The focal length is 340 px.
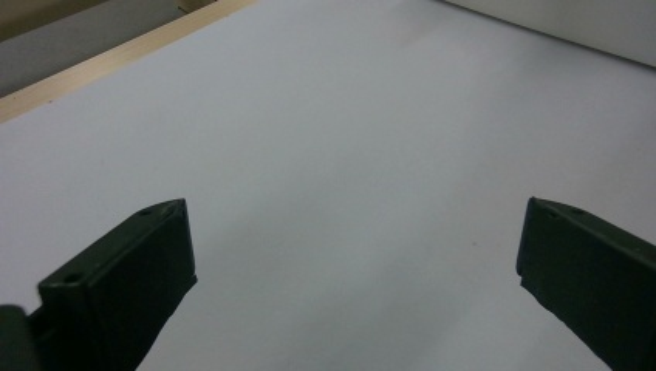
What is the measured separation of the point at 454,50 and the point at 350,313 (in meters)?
0.254

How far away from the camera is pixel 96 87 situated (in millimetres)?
325

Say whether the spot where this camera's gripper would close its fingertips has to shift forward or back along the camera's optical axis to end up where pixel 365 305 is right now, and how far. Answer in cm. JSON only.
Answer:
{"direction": "forward", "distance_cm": 6.2}

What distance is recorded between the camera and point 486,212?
0.661 ft

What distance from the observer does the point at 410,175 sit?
22.4 cm

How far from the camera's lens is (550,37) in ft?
0.991

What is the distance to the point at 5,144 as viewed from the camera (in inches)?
11.19

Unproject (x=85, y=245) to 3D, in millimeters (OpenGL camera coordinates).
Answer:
(-156, -38, -215)

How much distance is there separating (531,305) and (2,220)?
33.9 cm

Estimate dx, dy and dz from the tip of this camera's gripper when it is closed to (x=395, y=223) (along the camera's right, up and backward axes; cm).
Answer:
(3.1, -1.5, -9.0)

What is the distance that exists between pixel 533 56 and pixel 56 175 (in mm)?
402

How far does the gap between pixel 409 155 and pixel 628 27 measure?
195mm

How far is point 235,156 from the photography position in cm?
25.0

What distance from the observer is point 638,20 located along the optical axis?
0.244m

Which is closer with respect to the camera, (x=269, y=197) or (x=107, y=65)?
(x=269, y=197)

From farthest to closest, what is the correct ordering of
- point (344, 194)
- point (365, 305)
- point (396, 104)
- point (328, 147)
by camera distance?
point (396, 104)
point (328, 147)
point (344, 194)
point (365, 305)

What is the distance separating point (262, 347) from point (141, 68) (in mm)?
305

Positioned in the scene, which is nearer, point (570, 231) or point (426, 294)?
point (570, 231)

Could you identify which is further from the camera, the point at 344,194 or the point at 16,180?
the point at 16,180

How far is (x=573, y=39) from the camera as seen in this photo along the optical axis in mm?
283

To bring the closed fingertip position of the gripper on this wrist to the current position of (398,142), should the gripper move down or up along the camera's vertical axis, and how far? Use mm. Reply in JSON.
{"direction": "up", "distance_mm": 39}

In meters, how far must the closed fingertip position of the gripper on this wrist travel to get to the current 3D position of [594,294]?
0.066

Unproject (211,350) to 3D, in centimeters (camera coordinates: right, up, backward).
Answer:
(-5.9, -8.3, -16.9)

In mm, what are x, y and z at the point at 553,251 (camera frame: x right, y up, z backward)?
(54, -16, -79)

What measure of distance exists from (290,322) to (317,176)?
0.317ft

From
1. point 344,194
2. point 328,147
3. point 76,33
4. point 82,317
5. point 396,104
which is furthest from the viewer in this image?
point 76,33

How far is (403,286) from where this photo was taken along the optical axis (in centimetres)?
18.0
